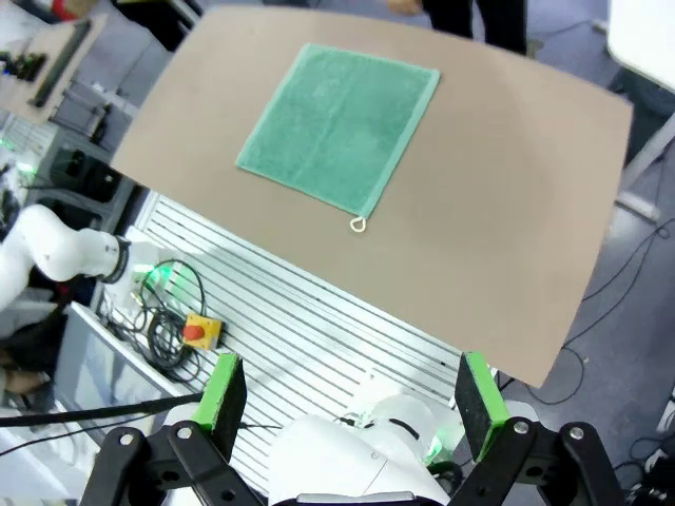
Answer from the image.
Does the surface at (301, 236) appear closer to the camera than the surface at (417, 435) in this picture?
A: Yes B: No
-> B: No
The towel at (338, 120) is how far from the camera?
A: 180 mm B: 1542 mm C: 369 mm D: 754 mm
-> D: 754 mm
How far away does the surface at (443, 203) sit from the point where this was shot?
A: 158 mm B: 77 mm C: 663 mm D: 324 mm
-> C: 663 mm
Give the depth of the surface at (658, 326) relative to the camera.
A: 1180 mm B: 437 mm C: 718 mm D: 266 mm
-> A: 1180 mm
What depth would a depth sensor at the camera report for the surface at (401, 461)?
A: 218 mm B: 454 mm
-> B: 454 mm
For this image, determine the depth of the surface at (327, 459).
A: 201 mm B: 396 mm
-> B: 396 mm
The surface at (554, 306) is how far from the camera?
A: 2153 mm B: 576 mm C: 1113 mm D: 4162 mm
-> B: 576 mm
